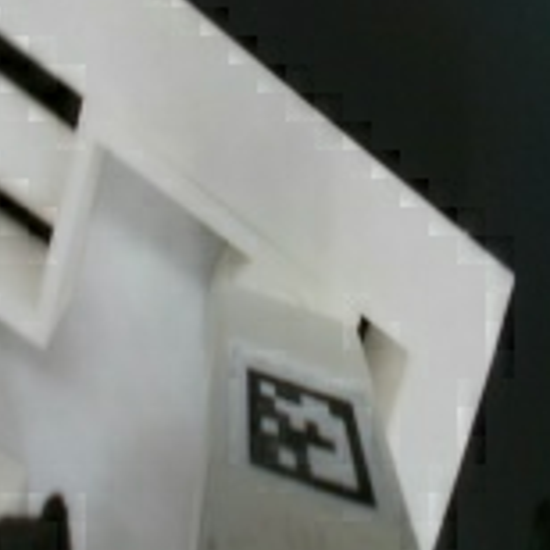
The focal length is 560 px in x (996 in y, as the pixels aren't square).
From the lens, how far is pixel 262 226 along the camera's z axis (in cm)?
13.2

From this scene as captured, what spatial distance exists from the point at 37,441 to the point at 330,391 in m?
0.10

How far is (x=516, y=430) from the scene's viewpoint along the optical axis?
179 mm

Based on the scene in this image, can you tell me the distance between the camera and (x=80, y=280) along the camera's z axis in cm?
15.6

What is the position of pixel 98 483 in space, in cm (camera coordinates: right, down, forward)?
(-5.2, 3.4, 16.4)

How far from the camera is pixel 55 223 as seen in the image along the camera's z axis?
0.14 metres

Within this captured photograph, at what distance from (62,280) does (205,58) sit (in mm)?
46

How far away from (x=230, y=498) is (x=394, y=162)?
100mm

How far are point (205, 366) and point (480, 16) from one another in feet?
0.32

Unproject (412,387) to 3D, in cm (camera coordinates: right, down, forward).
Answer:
(3.5, 1.6, 14.3)

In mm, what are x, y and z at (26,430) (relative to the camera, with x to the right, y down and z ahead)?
(-71, 25, 160)

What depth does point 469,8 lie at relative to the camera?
0.16m

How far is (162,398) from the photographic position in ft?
0.54

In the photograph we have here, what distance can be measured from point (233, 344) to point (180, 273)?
5.4cm

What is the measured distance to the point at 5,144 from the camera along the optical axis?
134mm

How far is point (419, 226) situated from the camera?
0.14 metres

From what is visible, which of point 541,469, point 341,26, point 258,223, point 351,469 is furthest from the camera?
point 541,469

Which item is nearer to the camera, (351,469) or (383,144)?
(351,469)

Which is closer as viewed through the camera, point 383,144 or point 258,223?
point 258,223

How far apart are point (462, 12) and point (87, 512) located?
0.442 ft

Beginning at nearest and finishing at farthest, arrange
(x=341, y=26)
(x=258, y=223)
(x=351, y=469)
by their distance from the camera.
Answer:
1. (x=351, y=469)
2. (x=258, y=223)
3. (x=341, y=26)

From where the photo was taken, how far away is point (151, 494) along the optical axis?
16.7 centimetres

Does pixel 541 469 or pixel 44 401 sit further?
pixel 541 469
